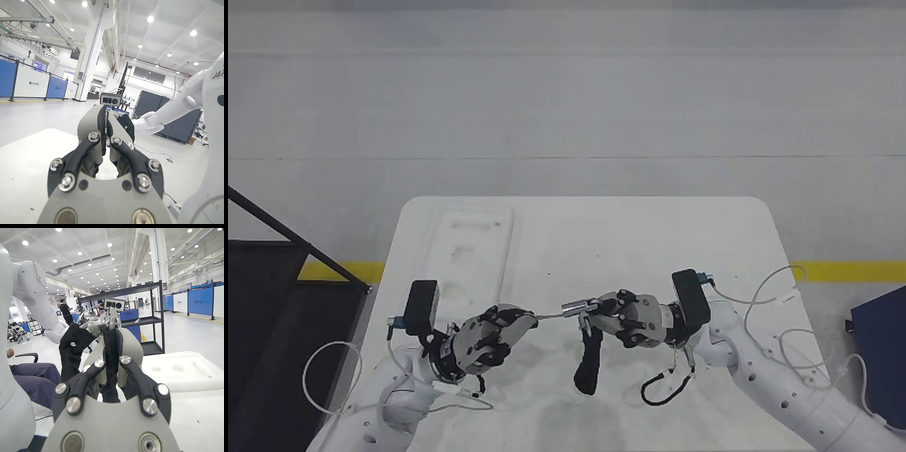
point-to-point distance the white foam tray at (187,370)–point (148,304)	5.12 m
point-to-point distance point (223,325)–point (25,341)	6.87 m
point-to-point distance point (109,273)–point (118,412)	7.30 m
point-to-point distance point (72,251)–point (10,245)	2.29 m
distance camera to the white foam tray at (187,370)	0.41 m
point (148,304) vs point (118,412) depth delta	4.87 m
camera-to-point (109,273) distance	6.07 m
